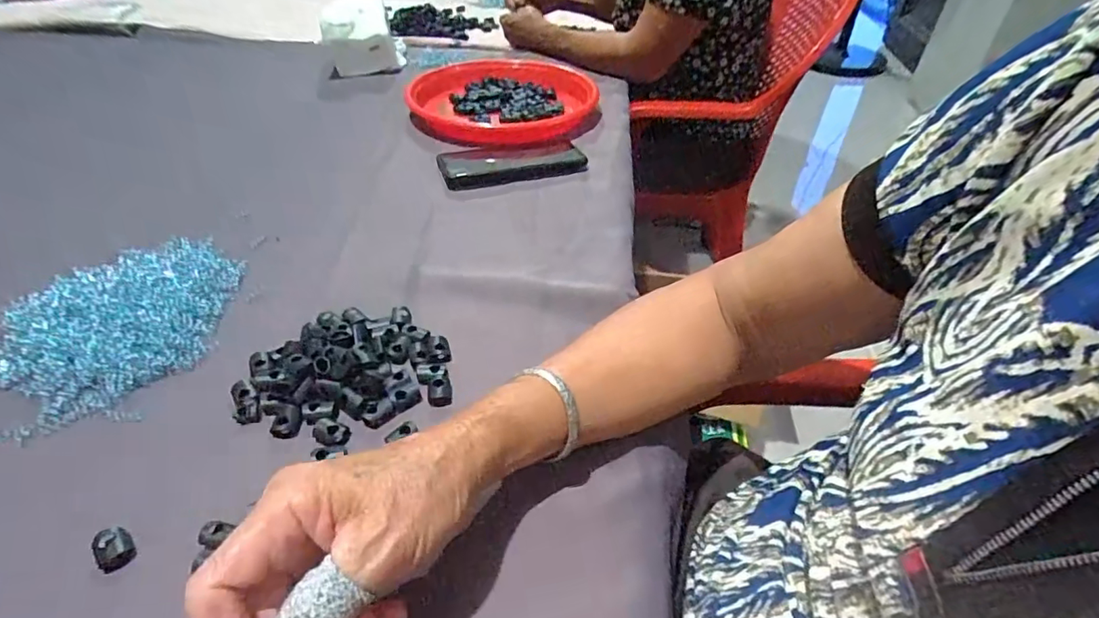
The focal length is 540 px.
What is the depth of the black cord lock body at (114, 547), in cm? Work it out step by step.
Edge pixels: (93, 557), (134, 540)
True size across the line of sight ≈ 2.3 cm
Apparent size = √((134 - 93)² + (557 - 540)²) = 44 px
Depth = focal length × true size / apparent size = 540 × 2.3 / 44 = 28.2 cm
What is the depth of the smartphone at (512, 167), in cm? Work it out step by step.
Edge pixels: (441, 173), (587, 157)
True size across the line of sight ≈ 16.6 cm
Apparent size = √((587 - 441)² + (173 - 157)²) = 147 px
Depth = focal length × true size / apparent size = 540 × 16.6 / 147 = 61.0 cm
